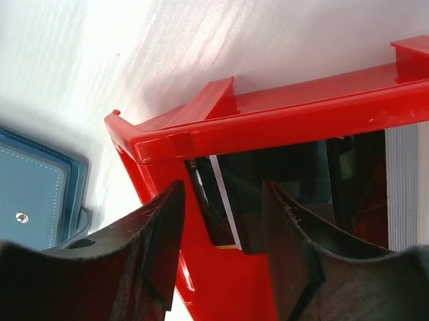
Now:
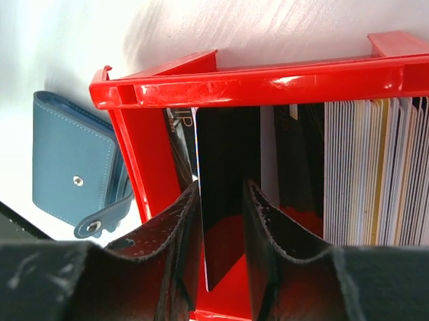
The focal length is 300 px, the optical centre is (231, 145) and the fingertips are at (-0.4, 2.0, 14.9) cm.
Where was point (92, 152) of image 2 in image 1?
[38, 184]
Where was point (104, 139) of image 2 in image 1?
[51, 168]
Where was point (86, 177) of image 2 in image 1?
[32, 212]
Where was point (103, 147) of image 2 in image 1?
[50, 178]
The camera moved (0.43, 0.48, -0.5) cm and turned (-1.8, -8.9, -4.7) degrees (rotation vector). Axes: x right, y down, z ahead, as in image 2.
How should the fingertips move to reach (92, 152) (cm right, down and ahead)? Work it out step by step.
Same point in image 1: (38, 184)
Lens distortion: small
Corrected for the turn = (38, 184) rotated by (1.8, 8.9, 4.7) degrees = (97, 159)
Shift in y = 159 - 152 = 7 px, too small to triangulate
Estimated depth: about 20.8 cm
Right of the camera = (x - centre x) * depth / focal length = (92 - 231) * 20.8 / 300 = -9.6 cm
Down from the camera = (y - centre y) * depth / focal length = (152 - 145) * 20.8 / 300 = 0.5 cm
From the fingertips = (right, down, depth) - fingertips = (-9.6, 0.5, 20.8) - (-0.4, 2.0, 14.9) = (-9.2, -1.5, 5.9) cm
Between the fingers? no
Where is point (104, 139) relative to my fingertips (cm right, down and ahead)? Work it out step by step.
Same point in image 1: (51, 168)
Lens distortion: small
Corrected for the turn = (51, 168) rotated by (1.8, 8.9, 4.7) degrees = (109, 145)
Shift in y = 145 - 139 = 6 px, too small to triangulate
Estimated depth: about 20.0 cm
Right of the camera = (x - centre x) * depth / focal length = (104 - 231) * 20.0 / 300 = -8.5 cm
Down from the camera = (y - centre y) * depth / focal length = (139 - 145) * 20.0 / 300 = -0.4 cm
From the fingertips = (right, down, depth) - fingertips = (-8.5, -0.4, 20.0) - (-0.4, 2.0, 14.9) = (-8.1, -2.4, 5.1) cm
Between the fingers? no
